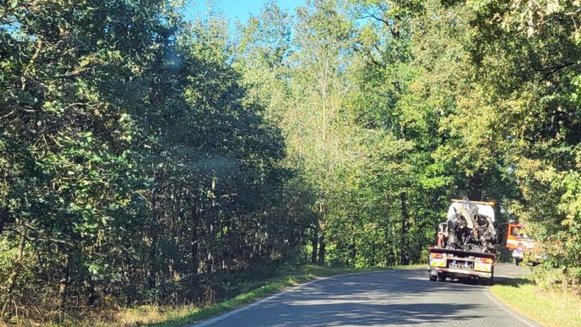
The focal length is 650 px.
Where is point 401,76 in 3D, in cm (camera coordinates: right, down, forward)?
(792, -623, 4560)

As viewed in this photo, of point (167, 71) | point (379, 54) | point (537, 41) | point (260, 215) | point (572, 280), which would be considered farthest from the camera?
point (379, 54)

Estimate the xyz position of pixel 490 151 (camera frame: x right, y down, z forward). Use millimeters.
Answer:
(7337, -453, 23110)

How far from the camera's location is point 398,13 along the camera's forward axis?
12917 millimetres

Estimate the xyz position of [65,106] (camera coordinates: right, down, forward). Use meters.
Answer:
(-3.95, -1.00, 11.88)

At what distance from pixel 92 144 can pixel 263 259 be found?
94.8 ft

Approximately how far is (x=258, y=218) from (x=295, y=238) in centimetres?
512

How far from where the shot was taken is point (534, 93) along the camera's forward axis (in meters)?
16.3

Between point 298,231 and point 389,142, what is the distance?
8.49m

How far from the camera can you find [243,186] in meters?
32.6

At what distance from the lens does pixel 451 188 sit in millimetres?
46712

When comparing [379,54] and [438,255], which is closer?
[438,255]

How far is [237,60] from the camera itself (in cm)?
5023

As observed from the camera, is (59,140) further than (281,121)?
No

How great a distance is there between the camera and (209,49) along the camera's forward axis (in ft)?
99.4

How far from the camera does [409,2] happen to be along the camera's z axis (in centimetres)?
1234

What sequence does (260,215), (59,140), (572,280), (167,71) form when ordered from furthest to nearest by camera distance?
(260,215)
(167,71)
(572,280)
(59,140)

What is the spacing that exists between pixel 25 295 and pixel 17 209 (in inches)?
255

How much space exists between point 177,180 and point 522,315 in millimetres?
17509

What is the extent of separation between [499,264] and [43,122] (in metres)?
40.5

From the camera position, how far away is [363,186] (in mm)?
43934

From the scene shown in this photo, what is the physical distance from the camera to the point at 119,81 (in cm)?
1602

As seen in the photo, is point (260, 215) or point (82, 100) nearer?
point (82, 100)
